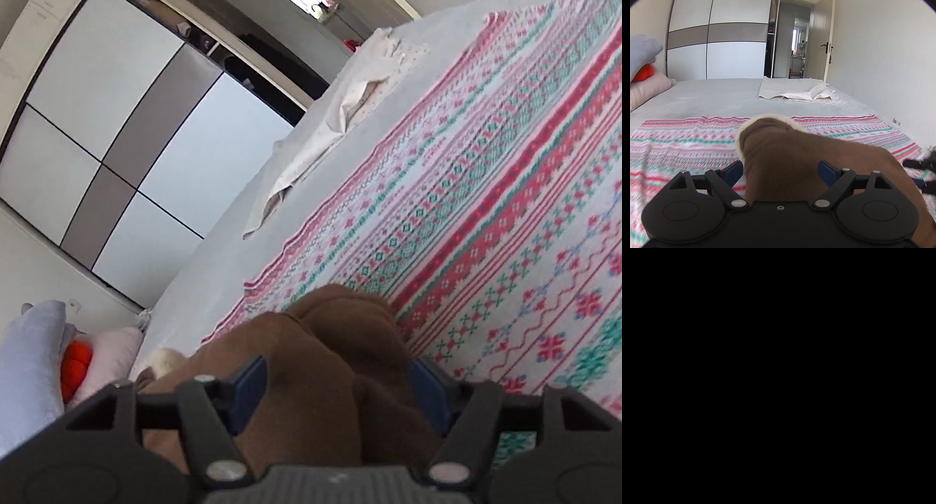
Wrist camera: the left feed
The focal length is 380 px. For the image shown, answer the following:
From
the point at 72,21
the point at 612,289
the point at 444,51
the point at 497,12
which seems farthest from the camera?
the point at 72,21

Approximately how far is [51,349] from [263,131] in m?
1.55

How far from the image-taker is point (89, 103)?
1862 mm

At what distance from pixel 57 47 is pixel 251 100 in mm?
1333

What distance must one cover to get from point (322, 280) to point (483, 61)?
349mm

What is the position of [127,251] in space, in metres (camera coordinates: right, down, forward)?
(-1.212, -0.021, 2.289)

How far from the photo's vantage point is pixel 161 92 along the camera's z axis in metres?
1.90

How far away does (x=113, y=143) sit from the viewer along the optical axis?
1.99 meters

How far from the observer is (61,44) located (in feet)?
5.47

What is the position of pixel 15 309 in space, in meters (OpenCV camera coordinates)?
(-1.729, 0.296, 1.686)

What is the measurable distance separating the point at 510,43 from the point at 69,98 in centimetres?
236.1

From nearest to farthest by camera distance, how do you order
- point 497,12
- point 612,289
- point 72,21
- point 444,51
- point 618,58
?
point 612,289
point 618,58
point 497,12
point 444,51
point 72,21

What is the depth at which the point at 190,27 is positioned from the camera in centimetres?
178.2

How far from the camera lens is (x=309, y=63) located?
3380 millimetres

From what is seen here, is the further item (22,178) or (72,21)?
(22,178)

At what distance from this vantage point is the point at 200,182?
2.15 m

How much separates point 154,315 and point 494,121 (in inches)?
59.36

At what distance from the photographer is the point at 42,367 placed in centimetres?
95.5

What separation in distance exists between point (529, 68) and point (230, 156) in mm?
1956

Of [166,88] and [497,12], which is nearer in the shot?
[497,12]

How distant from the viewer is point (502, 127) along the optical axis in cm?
28.9

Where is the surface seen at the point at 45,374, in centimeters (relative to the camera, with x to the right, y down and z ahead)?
(-85.6, 37.2, 94.2)
